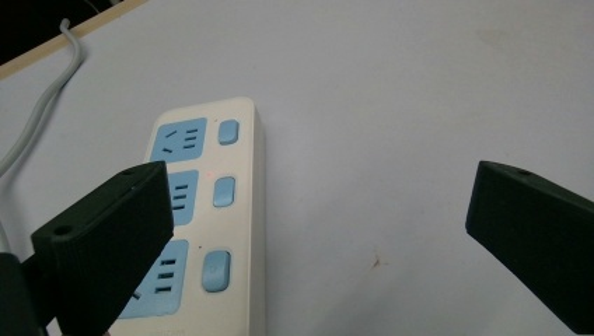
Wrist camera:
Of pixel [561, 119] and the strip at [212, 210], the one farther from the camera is pixel [561, 119].
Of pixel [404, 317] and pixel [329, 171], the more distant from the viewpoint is pixel [329, 171].
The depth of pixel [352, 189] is 181 mm.
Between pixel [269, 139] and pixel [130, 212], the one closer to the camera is pixel [130, 212].
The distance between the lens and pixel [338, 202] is 179 mm.
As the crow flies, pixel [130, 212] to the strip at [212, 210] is 84 mm.
